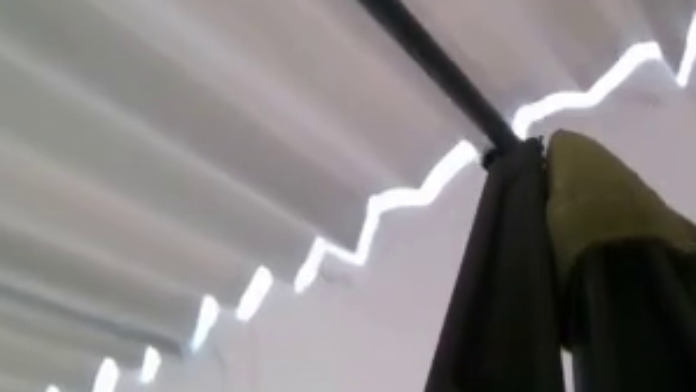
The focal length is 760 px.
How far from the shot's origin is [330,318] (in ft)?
5.234

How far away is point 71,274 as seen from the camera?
5.113ft

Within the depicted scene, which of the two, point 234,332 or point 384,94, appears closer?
point 384,94

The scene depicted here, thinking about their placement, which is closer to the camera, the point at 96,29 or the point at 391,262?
the point at 96,29

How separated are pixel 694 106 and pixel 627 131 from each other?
0.134 metres

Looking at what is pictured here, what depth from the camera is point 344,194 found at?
1.535m

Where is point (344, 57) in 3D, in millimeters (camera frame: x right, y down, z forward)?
(-1, -228, 1262)

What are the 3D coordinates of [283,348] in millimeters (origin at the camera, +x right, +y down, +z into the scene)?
(-127, 321, 1638)

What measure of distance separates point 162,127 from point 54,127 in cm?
15.5

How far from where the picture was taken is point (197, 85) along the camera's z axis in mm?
1253

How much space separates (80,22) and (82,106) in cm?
15.6

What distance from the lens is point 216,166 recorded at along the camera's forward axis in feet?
4.587

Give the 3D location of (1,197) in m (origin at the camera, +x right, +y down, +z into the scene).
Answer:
(-0.560, 0.001, 1.359)

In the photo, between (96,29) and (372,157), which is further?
(372,157)

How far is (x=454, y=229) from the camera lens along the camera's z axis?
1.492 metres

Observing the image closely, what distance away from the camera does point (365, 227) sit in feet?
5.376

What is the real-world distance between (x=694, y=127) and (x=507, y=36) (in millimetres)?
372

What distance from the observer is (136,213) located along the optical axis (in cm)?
145.3

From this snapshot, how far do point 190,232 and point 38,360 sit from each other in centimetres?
51.8

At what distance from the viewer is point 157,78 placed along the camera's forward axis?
48.30 inches

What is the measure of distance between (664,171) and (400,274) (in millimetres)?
559
